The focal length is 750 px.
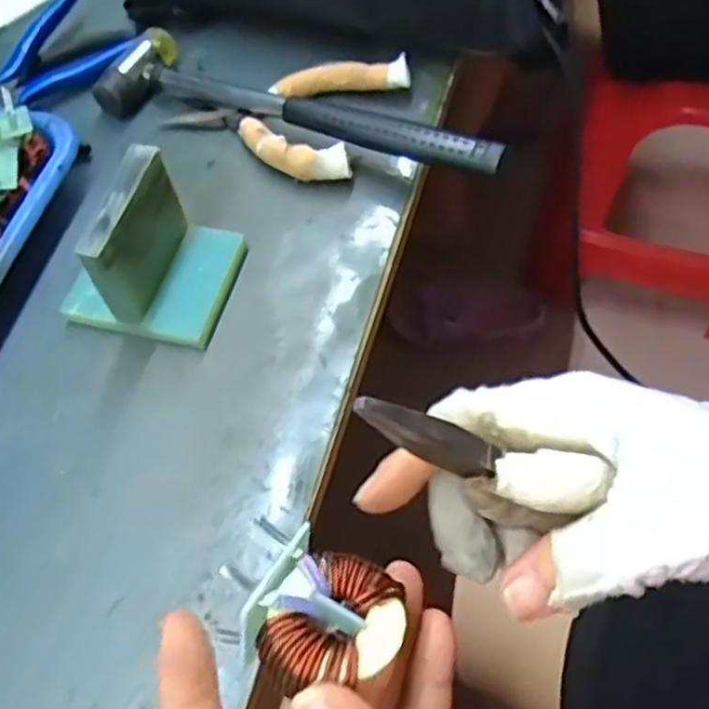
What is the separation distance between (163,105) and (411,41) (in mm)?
157

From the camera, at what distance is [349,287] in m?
0.373

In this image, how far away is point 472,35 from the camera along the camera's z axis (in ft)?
1.401

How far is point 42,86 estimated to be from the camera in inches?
17.78

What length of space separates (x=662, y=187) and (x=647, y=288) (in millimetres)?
367

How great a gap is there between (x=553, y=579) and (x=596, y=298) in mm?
1071

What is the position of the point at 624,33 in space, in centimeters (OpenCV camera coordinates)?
(31.2, -37.1, 83.8)

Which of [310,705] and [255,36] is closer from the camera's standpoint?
[310,705]

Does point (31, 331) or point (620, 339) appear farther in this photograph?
point (620, 339)

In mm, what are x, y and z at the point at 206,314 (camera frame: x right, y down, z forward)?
(-72, -19, 361)

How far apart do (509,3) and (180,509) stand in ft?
1.060

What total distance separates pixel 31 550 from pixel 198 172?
0.222 m

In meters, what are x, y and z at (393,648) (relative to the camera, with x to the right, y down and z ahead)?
(0.010, 0.078, 0.205)

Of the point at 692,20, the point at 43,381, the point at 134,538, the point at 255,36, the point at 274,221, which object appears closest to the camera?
the point at 134,538

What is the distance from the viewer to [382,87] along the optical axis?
437 mm

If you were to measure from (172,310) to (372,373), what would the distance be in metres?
0.851

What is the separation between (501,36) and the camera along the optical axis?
421 mm

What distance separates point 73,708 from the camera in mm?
284

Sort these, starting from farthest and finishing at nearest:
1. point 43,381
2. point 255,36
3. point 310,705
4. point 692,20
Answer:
point 692,20
point 255,36
point 43,381
point 310,705

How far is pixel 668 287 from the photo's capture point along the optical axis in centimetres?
116.7

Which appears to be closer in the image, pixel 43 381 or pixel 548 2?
pixel 43 381

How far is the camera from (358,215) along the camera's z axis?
39.7 centimetres

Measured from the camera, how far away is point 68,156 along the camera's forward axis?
405mm
